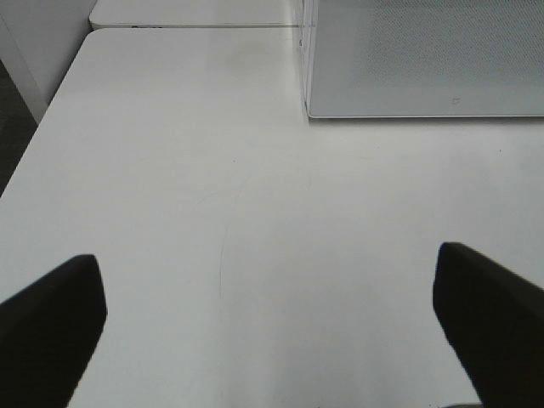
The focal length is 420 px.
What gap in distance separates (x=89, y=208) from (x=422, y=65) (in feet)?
1.33

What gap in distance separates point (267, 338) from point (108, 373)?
0.13 m

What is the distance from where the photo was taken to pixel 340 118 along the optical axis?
0.55 metres

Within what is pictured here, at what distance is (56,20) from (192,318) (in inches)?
19.79

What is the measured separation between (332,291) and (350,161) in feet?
0.57

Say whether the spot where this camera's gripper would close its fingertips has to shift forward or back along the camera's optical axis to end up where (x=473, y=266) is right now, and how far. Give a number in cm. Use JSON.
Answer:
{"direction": "back", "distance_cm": 1.9}

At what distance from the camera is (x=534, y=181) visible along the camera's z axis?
0.48m

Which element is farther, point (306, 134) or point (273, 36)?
point (273, 36)

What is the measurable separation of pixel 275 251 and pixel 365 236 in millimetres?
94

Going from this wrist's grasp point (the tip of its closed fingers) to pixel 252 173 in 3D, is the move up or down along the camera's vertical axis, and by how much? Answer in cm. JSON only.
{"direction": "up", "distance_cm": 4.5}

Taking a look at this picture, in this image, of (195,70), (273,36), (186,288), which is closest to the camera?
(186,288)

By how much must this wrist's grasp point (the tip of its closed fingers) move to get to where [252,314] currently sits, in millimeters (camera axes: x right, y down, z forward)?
(-17, 85, 262)

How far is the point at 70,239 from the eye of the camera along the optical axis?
0.44 metres

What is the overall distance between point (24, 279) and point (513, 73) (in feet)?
1.86

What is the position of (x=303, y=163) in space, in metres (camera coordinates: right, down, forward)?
(0.039, -0.026, 0.505)

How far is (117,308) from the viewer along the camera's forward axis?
0.39 meters

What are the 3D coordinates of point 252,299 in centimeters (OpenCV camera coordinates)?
(-1.6, 10.6, 39.1)

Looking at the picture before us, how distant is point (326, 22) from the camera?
0.44m

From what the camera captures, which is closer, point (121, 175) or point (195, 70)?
point (121, 175)

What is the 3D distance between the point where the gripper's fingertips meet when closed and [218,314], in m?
0.28

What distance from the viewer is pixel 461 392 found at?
0.34m

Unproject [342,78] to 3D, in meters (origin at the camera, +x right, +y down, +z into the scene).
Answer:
(0.084, -0.125, 0.491)

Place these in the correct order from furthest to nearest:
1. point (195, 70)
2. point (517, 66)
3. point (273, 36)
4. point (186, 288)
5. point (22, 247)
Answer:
point (273, 36) → point (195, 70) → point (517, 66) → point (22, 247) → point (186, 288)

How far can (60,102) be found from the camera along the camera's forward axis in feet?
1.93

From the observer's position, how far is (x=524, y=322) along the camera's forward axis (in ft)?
0.28

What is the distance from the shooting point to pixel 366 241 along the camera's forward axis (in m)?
0.43

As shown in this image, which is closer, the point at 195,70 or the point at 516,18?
the point at 516,18
